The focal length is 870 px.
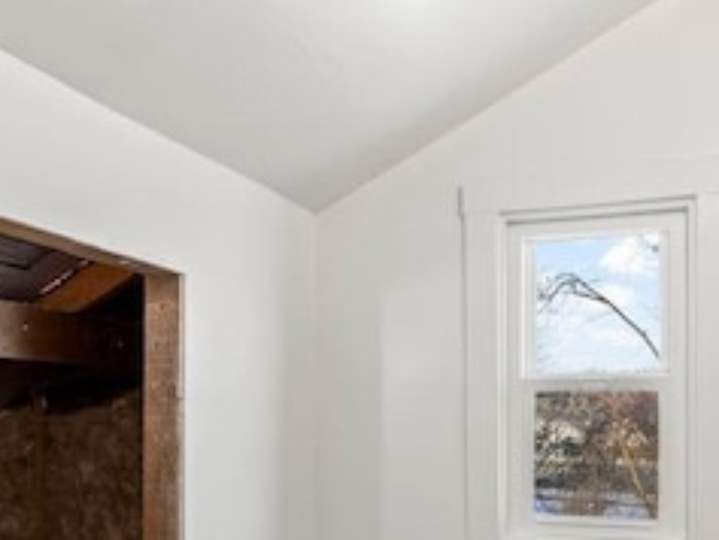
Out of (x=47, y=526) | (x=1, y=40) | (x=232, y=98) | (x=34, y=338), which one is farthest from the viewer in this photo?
(x=47, y=526)

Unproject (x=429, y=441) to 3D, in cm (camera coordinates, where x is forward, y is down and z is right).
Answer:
(263, 53, 21)

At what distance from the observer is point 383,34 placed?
2.08 m

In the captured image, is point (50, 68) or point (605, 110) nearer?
point (50, 68)

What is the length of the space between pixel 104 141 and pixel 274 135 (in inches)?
21.1

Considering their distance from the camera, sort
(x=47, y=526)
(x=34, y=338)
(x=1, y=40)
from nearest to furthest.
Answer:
(x=1, y=40)
(x=34, y=338)
(x=47, y=526)

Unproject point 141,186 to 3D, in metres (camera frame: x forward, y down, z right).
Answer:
(1.94, -0.17, -0.48)

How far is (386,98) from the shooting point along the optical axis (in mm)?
2355

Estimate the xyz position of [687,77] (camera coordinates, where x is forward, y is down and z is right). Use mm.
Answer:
(2555, -511, 906)

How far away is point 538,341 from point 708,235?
22.0 inches

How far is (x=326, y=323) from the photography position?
2795 mm

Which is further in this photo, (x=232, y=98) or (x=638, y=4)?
(x=638, y=4)

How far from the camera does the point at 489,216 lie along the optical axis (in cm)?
266

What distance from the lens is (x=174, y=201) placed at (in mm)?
2076

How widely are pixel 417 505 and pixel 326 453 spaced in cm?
34

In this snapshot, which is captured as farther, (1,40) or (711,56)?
(711,56)

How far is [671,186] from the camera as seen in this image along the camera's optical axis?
2495 mm

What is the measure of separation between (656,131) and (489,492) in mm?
1129

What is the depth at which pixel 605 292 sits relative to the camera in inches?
104

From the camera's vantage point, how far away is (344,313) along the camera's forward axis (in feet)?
9.11

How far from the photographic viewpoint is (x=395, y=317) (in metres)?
2.72

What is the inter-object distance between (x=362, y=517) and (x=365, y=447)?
0.22m

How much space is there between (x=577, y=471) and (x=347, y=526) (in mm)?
732
